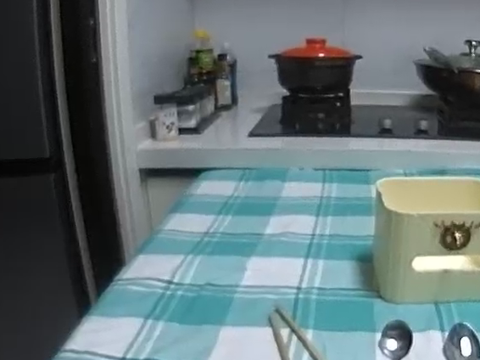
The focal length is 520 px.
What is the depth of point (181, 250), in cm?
79.5
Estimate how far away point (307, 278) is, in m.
0.72
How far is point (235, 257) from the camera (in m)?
0.77
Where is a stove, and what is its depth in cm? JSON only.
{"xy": [304, 115], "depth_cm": 133.6}
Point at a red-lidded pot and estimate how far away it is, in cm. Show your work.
Position in the image: (308, 69)
Edge pixels: (276, 65), (354, 65)
Span in pixels = 354 - 276 = 78 px
Real span ≈ 20.3 cm
Depth = focal length · real span / span in pixels = 520 · 20.3 / 78 = 135.3 cm
